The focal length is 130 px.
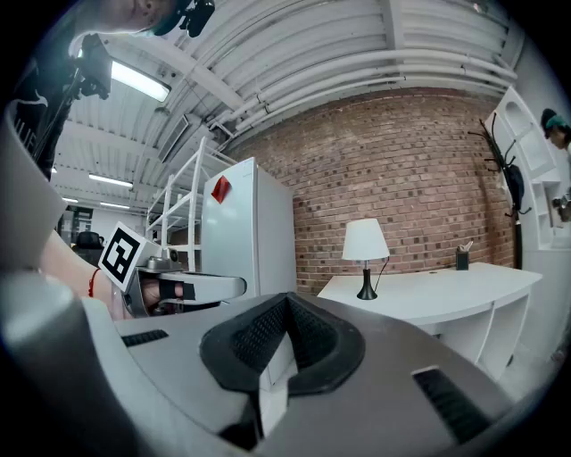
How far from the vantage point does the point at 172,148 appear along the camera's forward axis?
179.6 cm

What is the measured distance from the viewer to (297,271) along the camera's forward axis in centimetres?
120.8

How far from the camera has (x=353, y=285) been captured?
29.85 inches

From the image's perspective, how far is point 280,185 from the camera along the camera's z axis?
1.043 metres

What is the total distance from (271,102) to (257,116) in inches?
9.72

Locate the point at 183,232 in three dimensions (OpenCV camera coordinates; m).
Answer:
(-2.267, 0.124, 2.542)

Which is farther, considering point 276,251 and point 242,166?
point 276,251

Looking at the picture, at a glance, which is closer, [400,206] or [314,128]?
[400,206]

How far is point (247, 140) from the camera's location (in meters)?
1.790

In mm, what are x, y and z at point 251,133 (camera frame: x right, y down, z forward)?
(-531, -1402, 1754)

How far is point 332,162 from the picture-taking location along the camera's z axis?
1.134 meters

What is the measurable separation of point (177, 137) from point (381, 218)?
2843mm

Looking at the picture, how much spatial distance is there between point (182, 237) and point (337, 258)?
3.113 meters

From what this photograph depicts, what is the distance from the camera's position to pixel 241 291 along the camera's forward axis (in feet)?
0.526

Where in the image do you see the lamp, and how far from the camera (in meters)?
(366, 255), 0.499 meters

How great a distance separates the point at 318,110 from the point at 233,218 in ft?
5.039

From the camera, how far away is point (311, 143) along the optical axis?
1254 millimetres

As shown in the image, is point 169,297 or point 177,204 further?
point 177,204
